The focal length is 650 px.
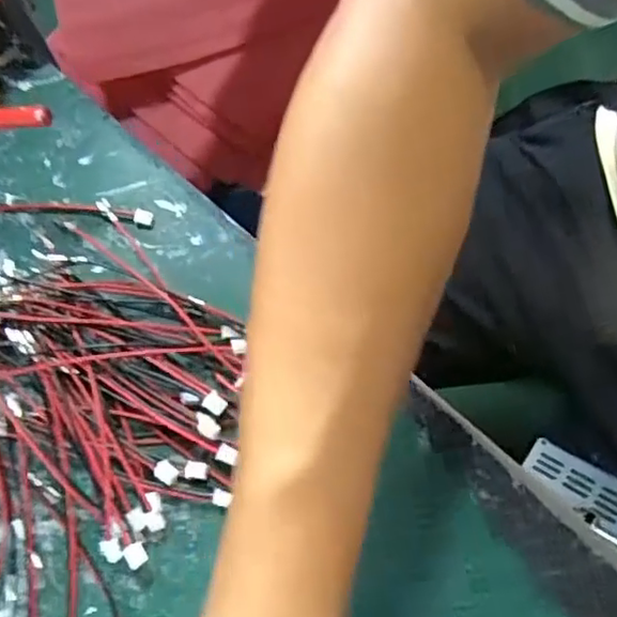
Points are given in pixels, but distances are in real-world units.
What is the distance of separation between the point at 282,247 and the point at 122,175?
0.160m

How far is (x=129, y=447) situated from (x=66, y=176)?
145 millimetres

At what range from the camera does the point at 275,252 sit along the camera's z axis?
213 millimetres

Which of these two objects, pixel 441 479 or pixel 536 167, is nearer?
pixel 441 479

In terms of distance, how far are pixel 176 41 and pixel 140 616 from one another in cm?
83.9

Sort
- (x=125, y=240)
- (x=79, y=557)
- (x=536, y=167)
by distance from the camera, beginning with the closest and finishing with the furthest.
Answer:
(x=79, y=557) → (x=125, y=240) → (x=536, y=167)

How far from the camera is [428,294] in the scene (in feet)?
0.705

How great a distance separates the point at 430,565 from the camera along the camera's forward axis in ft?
0.981

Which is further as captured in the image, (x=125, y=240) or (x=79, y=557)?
(x=125, y=240)

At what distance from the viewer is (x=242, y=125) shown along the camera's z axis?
0.880m

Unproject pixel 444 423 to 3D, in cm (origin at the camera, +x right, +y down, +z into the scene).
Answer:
(6.0, 5.0, 31.0)

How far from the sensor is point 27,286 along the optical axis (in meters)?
0.299

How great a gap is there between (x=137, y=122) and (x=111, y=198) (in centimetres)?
59.6

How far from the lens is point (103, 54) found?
0.891 metres

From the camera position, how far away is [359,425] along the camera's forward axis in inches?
7.83

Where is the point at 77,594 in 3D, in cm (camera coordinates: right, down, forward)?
(-9.8, 11.8, 28.4)

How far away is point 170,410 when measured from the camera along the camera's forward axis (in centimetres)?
29.6

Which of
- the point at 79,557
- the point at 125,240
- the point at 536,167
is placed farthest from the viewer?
the point at 536,167

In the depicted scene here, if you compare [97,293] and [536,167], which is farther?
[536,167]

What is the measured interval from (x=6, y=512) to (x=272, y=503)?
0.165 meters

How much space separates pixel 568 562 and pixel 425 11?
234mm

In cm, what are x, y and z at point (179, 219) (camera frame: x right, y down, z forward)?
(-6.7, -4.7, 32.8)

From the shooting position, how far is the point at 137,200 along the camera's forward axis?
12.95 inches
